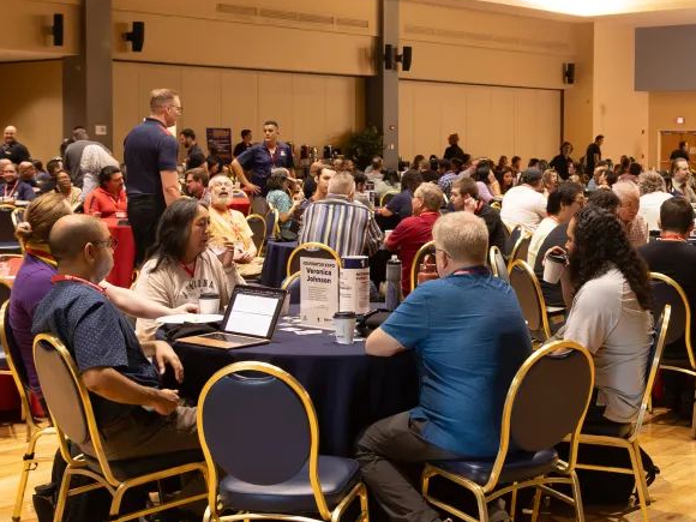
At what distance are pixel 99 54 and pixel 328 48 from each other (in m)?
4.39

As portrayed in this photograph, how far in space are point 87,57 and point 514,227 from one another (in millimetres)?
7947

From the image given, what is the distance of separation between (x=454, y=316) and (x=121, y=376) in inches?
43.6

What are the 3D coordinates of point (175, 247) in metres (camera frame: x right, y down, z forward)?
(-0.72, -0.06, 4.89)

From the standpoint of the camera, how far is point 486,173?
1265 centimetres

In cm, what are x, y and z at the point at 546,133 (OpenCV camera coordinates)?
(396, -254, 2345)

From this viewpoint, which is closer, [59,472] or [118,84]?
[59,472]

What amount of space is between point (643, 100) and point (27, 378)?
70.8ft

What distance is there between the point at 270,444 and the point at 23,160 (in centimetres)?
1125

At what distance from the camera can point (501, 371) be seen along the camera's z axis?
3.91m

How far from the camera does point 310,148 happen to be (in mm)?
17868

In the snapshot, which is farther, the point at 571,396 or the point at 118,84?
the point at 118,84

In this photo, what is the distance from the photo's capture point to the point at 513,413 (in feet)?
12.5

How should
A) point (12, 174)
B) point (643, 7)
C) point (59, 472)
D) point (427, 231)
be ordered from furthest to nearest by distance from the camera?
1. point (643, 7)
2. point (12, 174)
3. point (427, 231)
4. point (59, 472)

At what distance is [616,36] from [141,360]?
21.3 meters

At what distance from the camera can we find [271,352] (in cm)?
416

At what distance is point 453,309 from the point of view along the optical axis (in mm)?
3927

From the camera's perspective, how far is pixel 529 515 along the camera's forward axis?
4.87 metres

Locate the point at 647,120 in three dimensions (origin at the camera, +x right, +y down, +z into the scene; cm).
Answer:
(633, -297, 2487)

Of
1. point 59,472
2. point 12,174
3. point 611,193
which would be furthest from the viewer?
point 12,174

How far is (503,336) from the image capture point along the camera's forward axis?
3.92 metres

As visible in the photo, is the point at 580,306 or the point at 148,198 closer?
the point at 580,306

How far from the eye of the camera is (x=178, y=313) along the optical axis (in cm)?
469
